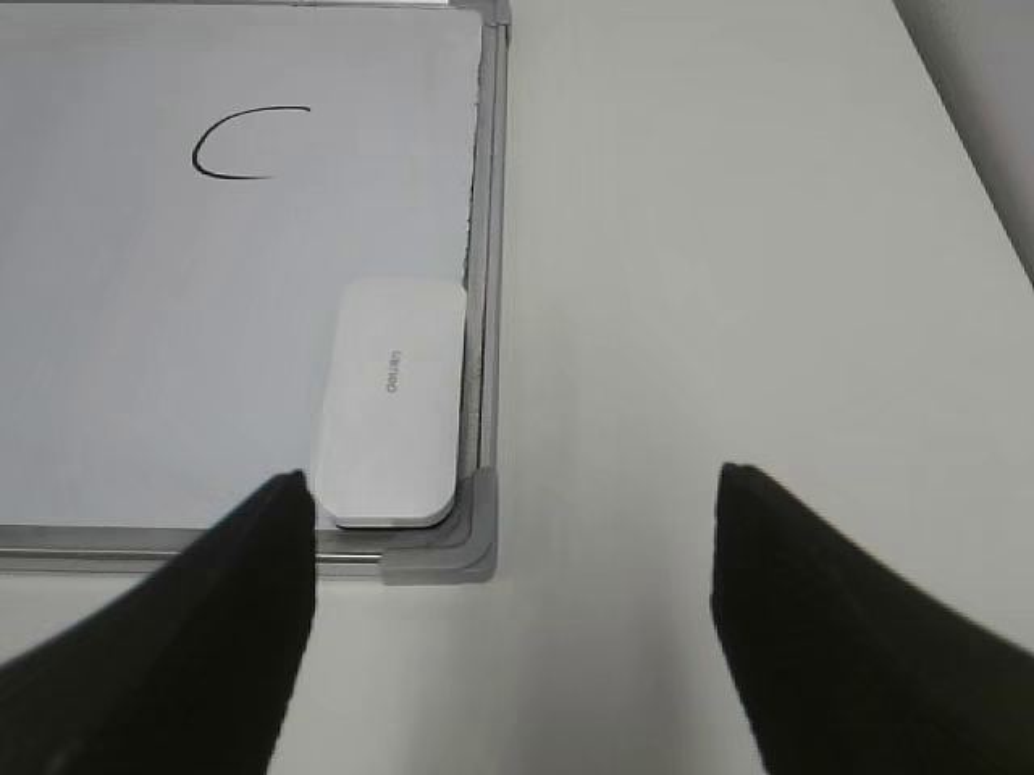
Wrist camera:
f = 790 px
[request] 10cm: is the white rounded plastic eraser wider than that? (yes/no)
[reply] No
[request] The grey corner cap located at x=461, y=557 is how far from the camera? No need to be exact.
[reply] Approx. 33cm
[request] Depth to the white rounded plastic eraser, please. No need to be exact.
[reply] Approx. 34cm
